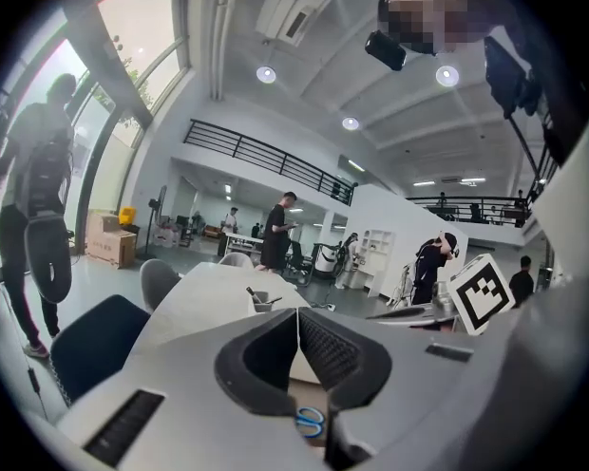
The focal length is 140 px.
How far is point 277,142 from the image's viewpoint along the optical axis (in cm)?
391.5

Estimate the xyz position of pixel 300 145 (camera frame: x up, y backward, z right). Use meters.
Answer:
(2.929, -4.215, 0.204)

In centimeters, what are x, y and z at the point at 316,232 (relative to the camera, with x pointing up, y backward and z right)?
(16.1, -693.4, 109.1)

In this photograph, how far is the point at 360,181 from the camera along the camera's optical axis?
599.1 cm

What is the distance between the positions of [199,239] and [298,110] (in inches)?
244.88

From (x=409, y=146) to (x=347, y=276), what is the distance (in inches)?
214.30

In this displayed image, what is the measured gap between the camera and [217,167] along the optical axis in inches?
128.39

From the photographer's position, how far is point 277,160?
3.958 meters

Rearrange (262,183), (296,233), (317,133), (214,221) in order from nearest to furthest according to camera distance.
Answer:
1. (262,183)
2. (317,133)
3. (214,221)
4. (296,233)

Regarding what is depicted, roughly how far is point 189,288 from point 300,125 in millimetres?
5408

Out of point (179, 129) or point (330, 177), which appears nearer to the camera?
point (179, 129)

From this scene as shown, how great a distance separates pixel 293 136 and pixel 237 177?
7.460 ft

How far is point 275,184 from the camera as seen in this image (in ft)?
12.822

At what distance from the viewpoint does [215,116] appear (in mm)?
3126

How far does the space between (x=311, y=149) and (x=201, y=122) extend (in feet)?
11.358

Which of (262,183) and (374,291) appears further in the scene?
(262,183)

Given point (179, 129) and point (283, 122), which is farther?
point (283, 122)

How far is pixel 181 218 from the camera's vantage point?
14.300 feet

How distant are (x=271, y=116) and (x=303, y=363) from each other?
17.877 ft

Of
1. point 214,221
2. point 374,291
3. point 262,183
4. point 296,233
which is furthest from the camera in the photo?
point 296,233

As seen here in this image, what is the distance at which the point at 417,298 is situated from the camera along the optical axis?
1.023m

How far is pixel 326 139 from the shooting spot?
14.916 feet

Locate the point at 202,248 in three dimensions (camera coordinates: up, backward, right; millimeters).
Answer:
(-438, -4362, -3103)
